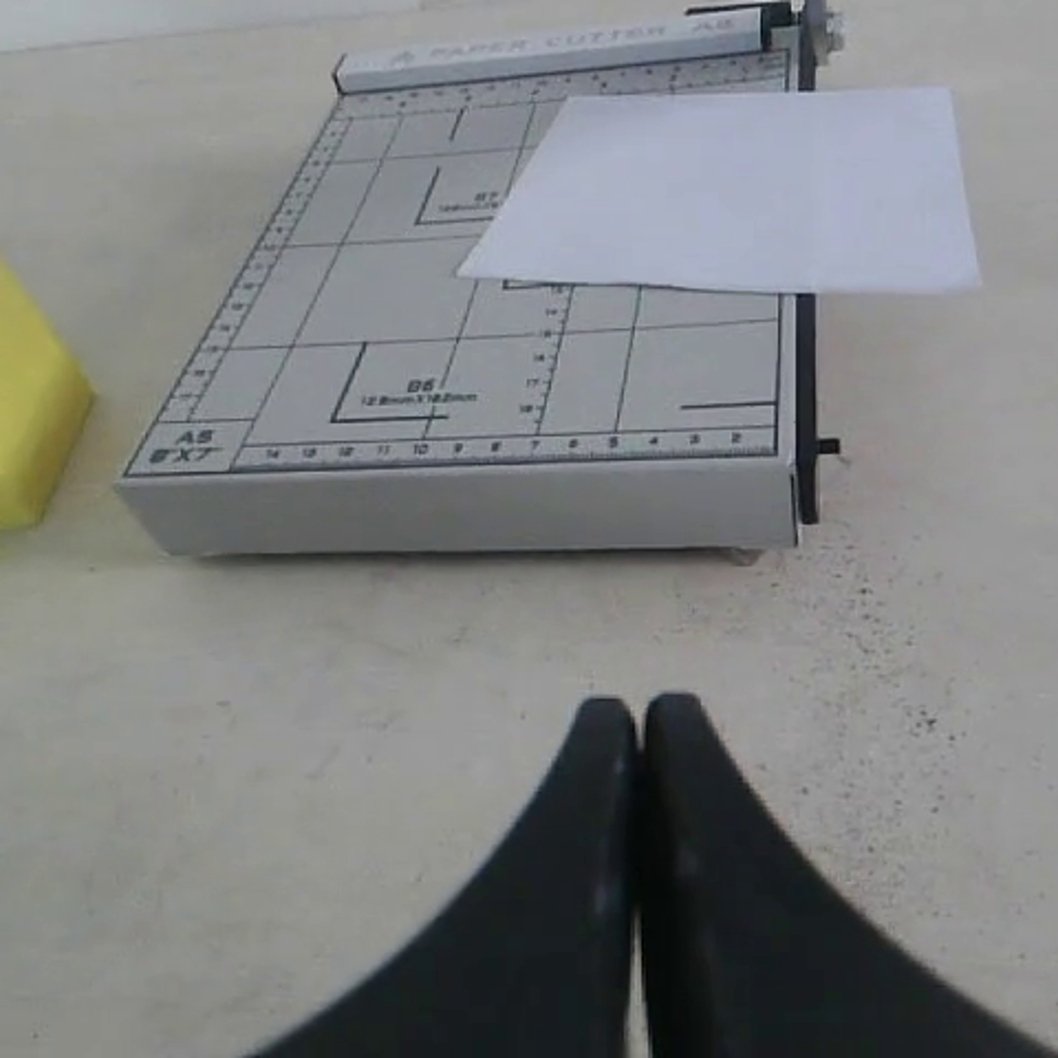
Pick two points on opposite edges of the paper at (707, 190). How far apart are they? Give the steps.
Physical size ~ 14.1 cm
Endpoints: (512, 190), (964, 190)
Size in the image = 964 - 512 = 452 px
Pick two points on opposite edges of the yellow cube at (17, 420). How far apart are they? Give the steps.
Physical size ~ 7.6 cm
Endpoints: (17, 281), (17, 527)
Size in the image = 527 - 281 = 246 px
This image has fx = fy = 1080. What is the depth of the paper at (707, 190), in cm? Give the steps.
Distance from the camera = focal length * physical size / size in the image = 1080 * 14.1 / 452 = 33.7 cm
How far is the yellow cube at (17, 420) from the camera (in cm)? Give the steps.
Distance from the camera = focal length * physical size / size in the image = 1080 * 7.6 / 246 = 33.4 cm
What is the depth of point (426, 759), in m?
0.26
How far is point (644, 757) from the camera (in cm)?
10.1
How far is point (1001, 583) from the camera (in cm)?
26.3
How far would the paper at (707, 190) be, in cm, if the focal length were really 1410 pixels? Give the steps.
Distance from the camera = focal length * physical size / size in the image = 1410 * 14.1 / 452 = 44.0 cm
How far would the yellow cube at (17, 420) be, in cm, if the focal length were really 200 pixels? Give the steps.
Distance from the camera = focal length * physical size / size in the image = 200 * 7.6 / 246 = 6.2 cm
